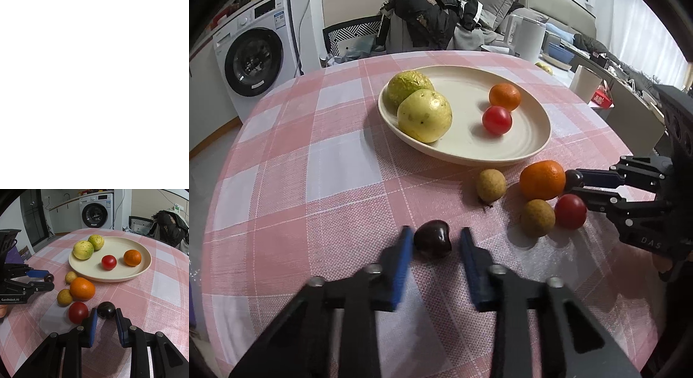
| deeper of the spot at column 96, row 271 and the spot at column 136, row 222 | The spot at column 136, row 222 |
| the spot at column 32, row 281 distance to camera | 0.199 m |
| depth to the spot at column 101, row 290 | 0.148 m |
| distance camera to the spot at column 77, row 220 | 1.502 m |
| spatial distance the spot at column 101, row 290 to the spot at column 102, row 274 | 0.040 m |
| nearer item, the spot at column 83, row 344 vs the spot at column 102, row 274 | The spot at column 83, row 344 |
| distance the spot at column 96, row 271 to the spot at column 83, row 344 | 0.145 m |
